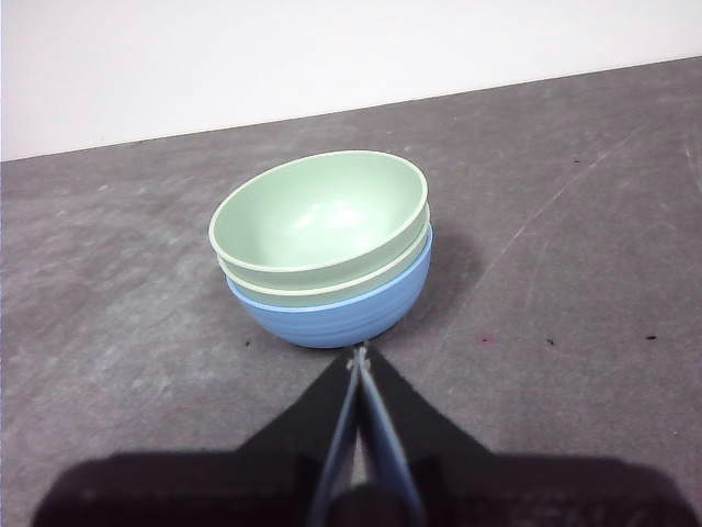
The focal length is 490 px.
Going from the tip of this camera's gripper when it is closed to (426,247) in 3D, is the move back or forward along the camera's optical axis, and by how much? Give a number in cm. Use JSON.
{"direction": "forward", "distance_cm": 16.3}

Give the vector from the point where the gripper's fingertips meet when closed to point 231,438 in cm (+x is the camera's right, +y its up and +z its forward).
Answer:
(-7.1, -7.2, 14.1)

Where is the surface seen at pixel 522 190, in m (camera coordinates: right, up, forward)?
(0.145, 0.064, 0.443)

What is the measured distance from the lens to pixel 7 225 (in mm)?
630

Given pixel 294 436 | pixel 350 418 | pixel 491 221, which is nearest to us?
pixel 294 436

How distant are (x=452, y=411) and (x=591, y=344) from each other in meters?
0.090

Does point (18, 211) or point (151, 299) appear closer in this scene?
point (151, 299)

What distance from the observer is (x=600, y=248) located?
13.82 inches

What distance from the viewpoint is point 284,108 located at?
780 mm

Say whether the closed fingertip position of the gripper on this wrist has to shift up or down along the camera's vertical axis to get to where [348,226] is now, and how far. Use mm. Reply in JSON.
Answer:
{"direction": "up", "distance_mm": 53}

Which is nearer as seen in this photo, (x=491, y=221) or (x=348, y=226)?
(x=348, y=226)

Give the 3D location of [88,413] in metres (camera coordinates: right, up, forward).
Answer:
(-0.171, -0.096, 0.314)

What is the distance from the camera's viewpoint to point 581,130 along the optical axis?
0.526 meters

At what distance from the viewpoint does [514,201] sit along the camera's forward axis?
0.430 meters

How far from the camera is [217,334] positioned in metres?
0.357

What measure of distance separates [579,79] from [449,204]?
35.6 cm

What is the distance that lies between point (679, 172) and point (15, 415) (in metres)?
0.530

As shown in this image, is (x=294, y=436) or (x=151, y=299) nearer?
(x=294, y=436)

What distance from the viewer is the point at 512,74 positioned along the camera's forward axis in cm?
70.1

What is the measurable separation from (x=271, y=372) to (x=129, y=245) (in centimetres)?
27.9

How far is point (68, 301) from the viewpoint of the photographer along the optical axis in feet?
1.436

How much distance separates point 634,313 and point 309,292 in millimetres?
191

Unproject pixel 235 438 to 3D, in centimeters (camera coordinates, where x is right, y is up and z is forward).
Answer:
(-6.9, -9.8, 27.5)

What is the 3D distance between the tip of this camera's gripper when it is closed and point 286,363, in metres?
0.194

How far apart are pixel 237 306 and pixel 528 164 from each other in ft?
1.011

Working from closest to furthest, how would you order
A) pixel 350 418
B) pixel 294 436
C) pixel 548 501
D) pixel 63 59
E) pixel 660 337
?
1. pixel 548 501
2. pixel 294 436
3. pixel 350 418
4. pixel 660 337
5. pixel 63 59

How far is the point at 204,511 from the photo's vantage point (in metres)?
0.053
